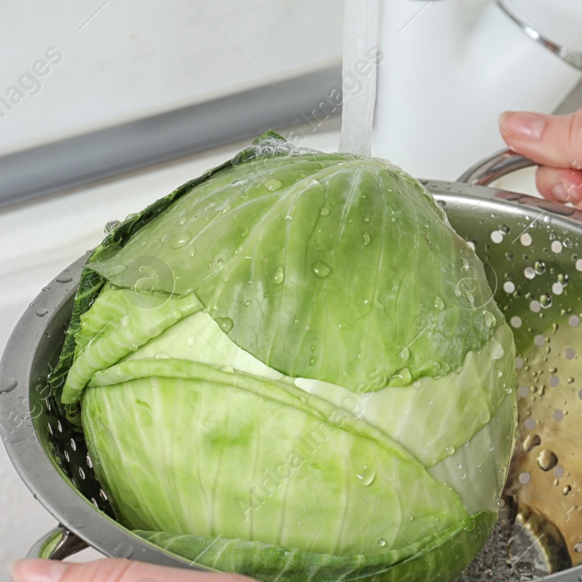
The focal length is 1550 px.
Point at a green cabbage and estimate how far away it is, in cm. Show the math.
Pixel: (295, 376)
Endpoints: (125, 221), (480, 542)
Apparent span = √((480 − 125)² + (542 − 221)²) = 479 px
Physical span ≈ 15.3 cm
Distance = focal length × physical span ÷ apparent span = 1550 × 15.3 ÷ 479 = 49.5 cm
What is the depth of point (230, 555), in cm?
48.7
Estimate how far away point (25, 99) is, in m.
0.69
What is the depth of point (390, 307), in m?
0.49
